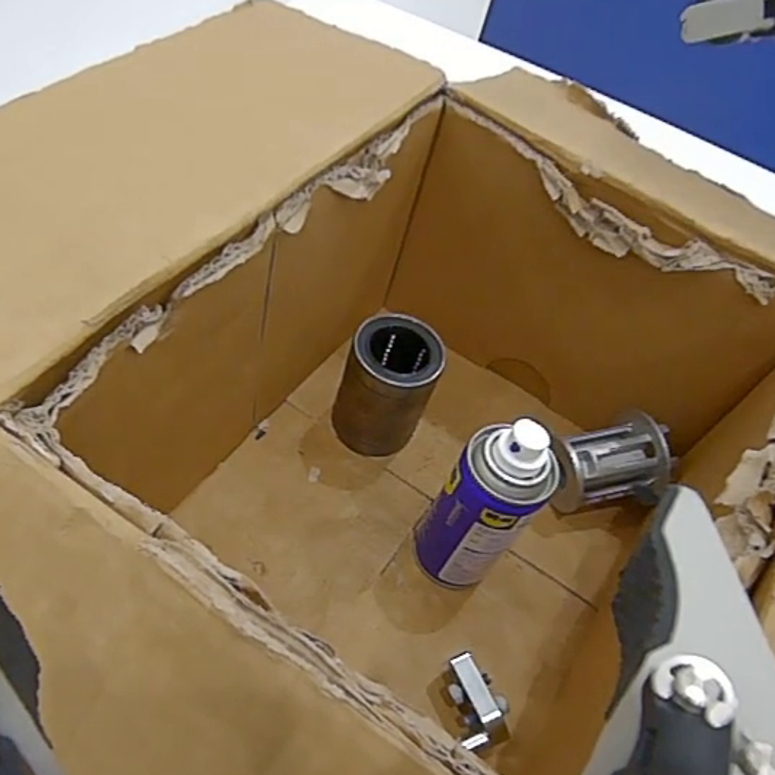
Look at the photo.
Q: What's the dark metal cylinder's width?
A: 5 centimetres
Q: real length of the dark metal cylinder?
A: 8 centimetres
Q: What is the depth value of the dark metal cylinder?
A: 36 centimetres
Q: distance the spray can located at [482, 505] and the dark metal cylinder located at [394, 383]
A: 8 centimetres
